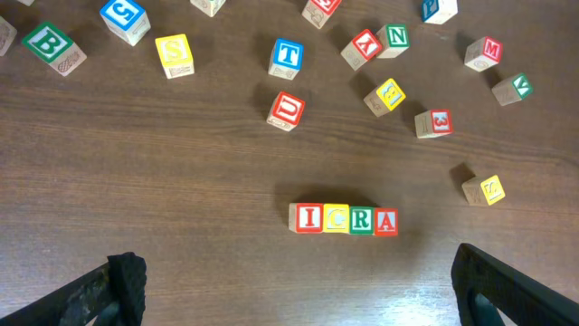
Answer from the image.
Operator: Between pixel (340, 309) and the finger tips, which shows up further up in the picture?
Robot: The finger tips are further up in the picture.
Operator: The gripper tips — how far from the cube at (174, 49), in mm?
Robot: 273 millimetres away.
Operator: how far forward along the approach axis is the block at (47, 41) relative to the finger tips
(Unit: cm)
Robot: That'd be 22 centimetres.
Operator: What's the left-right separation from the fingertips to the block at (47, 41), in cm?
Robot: I'd say 22 centimetres left.
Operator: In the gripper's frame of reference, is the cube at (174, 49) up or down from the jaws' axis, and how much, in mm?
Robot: Move 46 millimetres up.
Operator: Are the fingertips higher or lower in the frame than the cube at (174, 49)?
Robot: The fingertips are lower in the frame.
